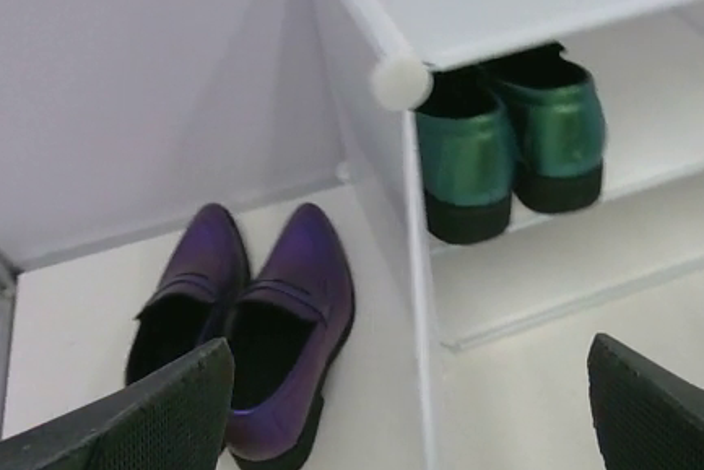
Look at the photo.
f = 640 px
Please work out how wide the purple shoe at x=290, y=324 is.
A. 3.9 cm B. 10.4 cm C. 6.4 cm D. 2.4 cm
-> B
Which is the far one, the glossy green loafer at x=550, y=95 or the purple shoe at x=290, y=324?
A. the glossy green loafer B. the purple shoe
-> B
